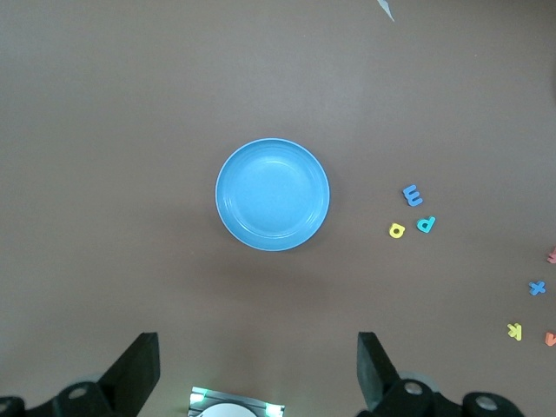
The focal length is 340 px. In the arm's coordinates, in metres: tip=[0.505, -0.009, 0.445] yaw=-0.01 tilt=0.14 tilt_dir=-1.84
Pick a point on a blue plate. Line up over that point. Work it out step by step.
Blue plate: at (273, 195)
Going straight down, the gripper lands at: (283, 191)
Offset right in the image ≈ -0.019 m
Offset up in the image ≈ -0.006 m
Image right, in the arm's axes = (cos(yaw), sin(yaw)) = (cos(-0.01), sin(-0.01)) = (1.000, -0.010)
Image up, in the arm's axes = (-sin(yaw), cos(yaw)) = (0.010, 1.000)
Move = offset right × image right + offset up × image up = -0.019 × (1.000, -0.010) + (-0.006) × (0.010, 1.000) = (-0.019, -0.006) m
Target = tip + move = (0.505, -0.009) + (-0.019, -0.006) = (0.486, -0.015) m
Distance to move = √((-0.019)² + (-0.006)²) = 0.01992 m
Already lined up (within 0.02 m)? 0.01992 < 0.02, so yes
